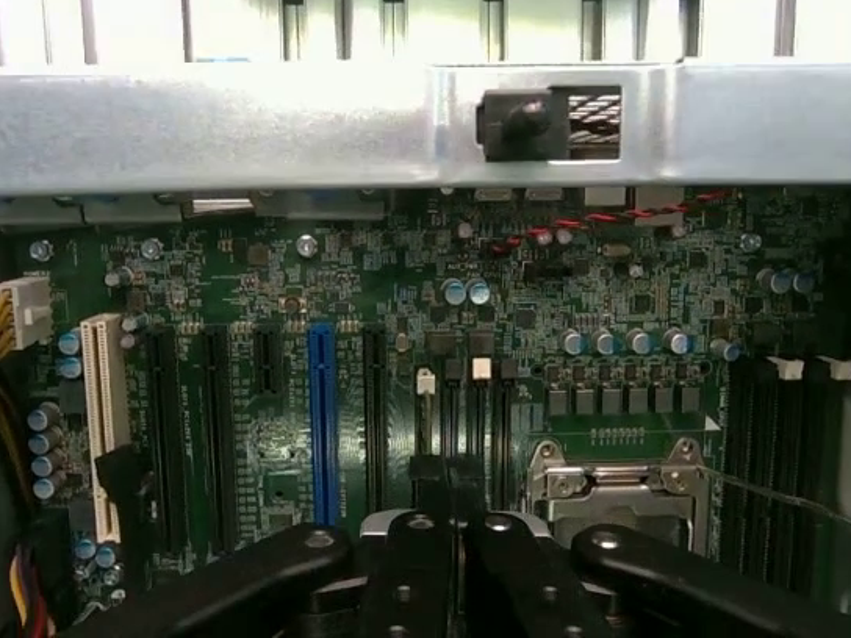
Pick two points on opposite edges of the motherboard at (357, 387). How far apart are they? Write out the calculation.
True size ≈ 27.4 cm
Edges: (37, 411), (745, 359)
Apparent size = √((745 − 37)² + (411 − 359)²) = 710 px
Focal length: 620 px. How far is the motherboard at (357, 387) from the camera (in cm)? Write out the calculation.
Distance from the camera = focal length × true size ÷ apparent size = 620 × 27.4 ÷ 710 = 23.9 cm
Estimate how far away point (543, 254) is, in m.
0.234
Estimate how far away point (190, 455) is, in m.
0.243
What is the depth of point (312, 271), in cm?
23.5
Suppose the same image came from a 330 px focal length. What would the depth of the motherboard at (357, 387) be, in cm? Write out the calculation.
Distance from the camera = focal length × true size ÷ apparent size = 330 × 27.4 ÷ 710 = 12.7 cm
